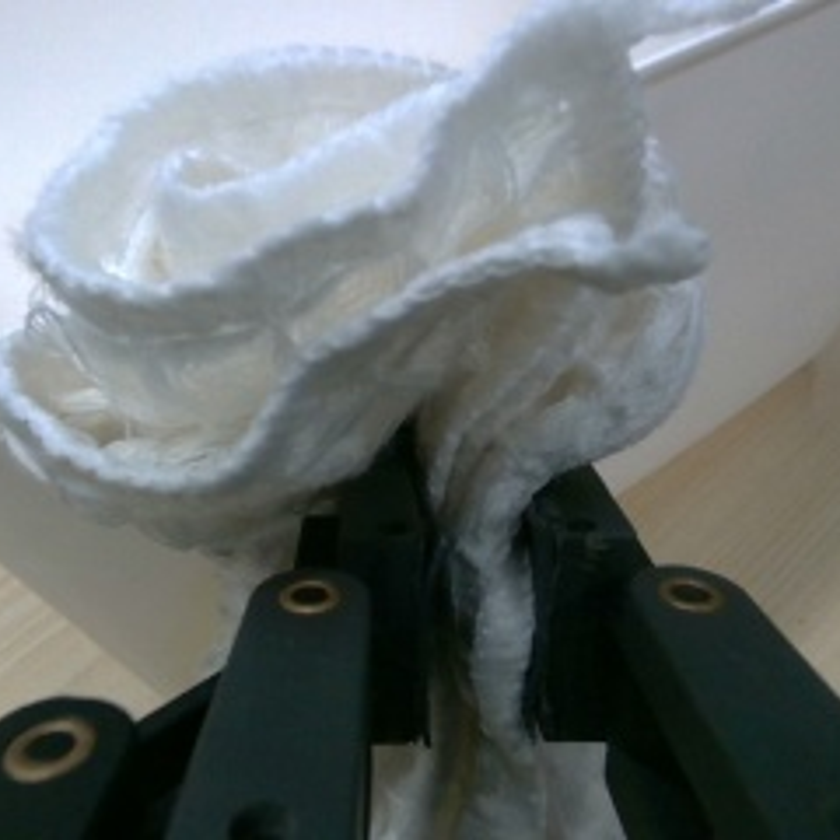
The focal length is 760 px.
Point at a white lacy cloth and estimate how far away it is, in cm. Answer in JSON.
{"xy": [362, 239], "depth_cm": 8.4}
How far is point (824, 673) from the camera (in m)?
0.20
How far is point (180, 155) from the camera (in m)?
0.09
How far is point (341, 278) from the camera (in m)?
0.09
